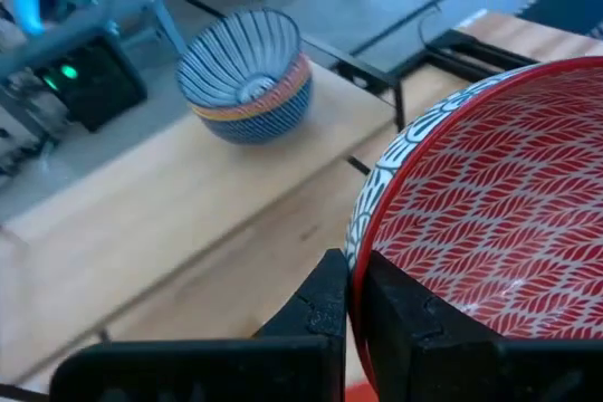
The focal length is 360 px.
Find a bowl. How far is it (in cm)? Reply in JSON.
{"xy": [243, 76], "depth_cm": 38.0}
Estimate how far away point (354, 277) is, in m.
0.090
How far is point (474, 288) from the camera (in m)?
0.139
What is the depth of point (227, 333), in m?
0.426
